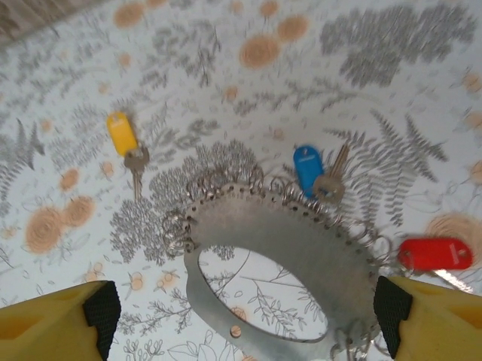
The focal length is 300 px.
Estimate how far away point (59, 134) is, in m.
0.326
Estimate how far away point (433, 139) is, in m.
0.235
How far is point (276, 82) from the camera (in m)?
0.282
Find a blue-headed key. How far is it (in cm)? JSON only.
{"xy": [307, 169], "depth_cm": 24.6}
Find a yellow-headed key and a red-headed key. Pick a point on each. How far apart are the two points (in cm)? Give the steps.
Yellow-headed key: pixel (123, 134), depth: about 29.1 cm
Red-headed key: pixel (435, 253), depth: about 19.9 cm
Gap across the image: about 26.9 cm
Depth gap = 29.1 - 19.9 = 9.2 cm
Total distance = sqrt(gap across the image^2 + depth gap^2) = sqrt(26.9^2 + 9.2^2) = 28.4 cm
